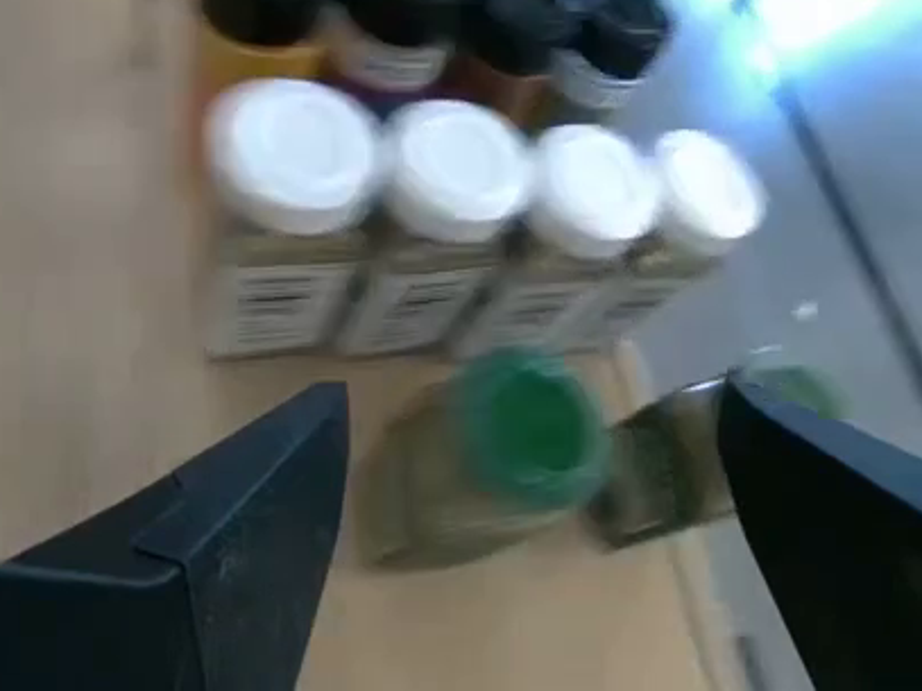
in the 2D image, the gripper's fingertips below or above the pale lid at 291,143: below
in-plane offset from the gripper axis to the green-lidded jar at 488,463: left 0.2 inches; down 1.9 inches
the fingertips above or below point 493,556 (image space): above
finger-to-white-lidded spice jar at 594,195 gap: 5.2 inches
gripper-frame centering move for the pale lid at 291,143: left 2.3 inches; up 0.9 inches
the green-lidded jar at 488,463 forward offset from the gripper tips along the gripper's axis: 2.3 inches
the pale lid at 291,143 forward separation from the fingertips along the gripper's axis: 4.1 inches
